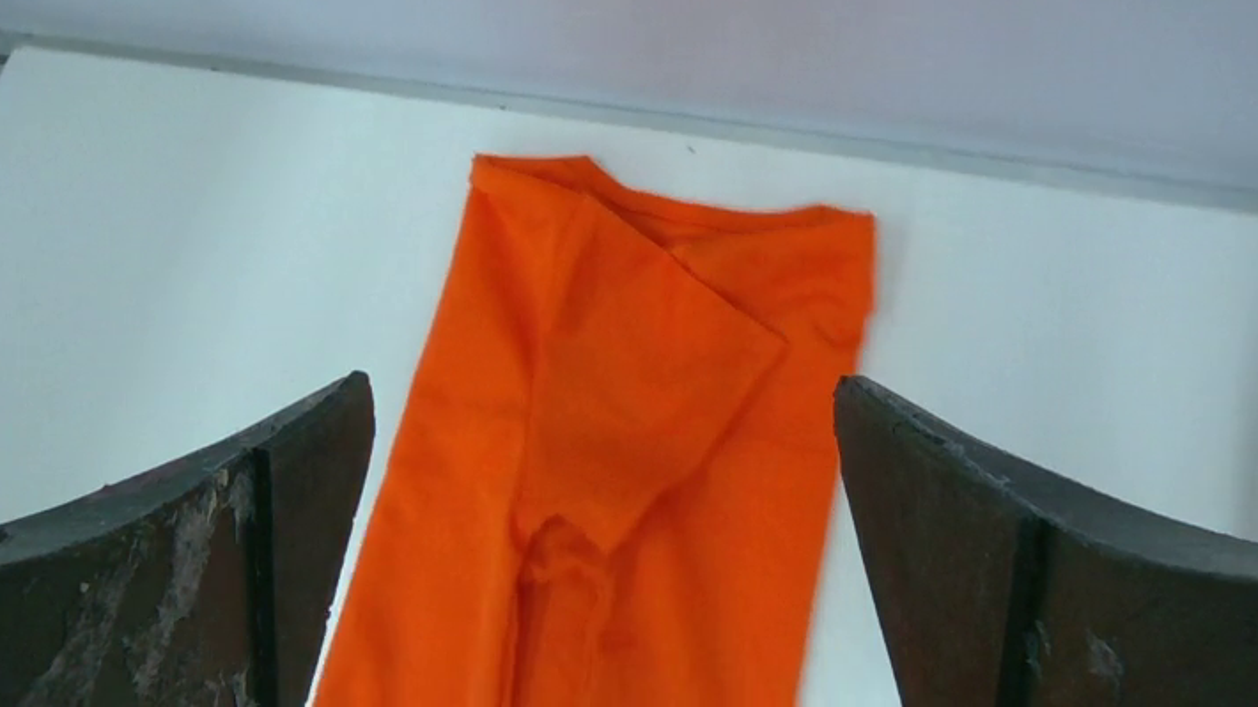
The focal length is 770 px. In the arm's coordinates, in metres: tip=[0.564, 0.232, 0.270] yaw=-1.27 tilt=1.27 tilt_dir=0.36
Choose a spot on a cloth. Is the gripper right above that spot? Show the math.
Cloth: at (587, 566)
Going straight down, the gripper lands at: (708, 522)
Error right in the image ≈ -0.060 m
Error up in the image ≈ -0.020 m
Image right, in the arm's axes = (cos(yaw), sin(yaw)) = (cos(-1.27), sin(-1.27)) = (0.296, -0.955)
Image up, in the arm's axes = (-sin(yaw), cos(yaw)) = (0.955, 0.296)
Move = error right × image right + error up × image up = -0.060 × (0.296, -0.955) + (-0.020) × (0.955, 0.296) = (-0.037, 0.051) m
Goal = tip + move = (0.564, 0.232) + (-0.037, 0.051) = (0.527, 0.283) m
Distance to move = √((-0.037)² + 0.051²) = 0.063 m
Lined up (within 0.02 m)? 0.063 ≥ 0.02, so no
